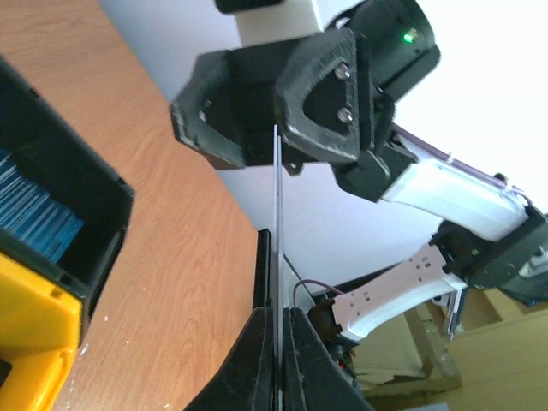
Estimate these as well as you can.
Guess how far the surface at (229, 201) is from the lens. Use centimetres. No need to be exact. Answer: The surface at (229, 201) sits about 70 centimetres away.
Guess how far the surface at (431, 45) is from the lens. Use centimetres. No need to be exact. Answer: The surface at (431, 45) sits about 25 centimetres away.
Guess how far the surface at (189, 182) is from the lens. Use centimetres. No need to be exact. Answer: The surface at (189, 182) sits about 58 centimetres away.
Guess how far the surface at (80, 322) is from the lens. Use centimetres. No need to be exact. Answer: The surface at (80, 322) sits about 22 centimetres away.
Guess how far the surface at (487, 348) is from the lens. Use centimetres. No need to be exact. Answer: The surface at (487, 348) sits about 305 centimetres away.
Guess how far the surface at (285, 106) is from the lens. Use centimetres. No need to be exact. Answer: The surface at (285, 106) sits about 12 centimetres away.
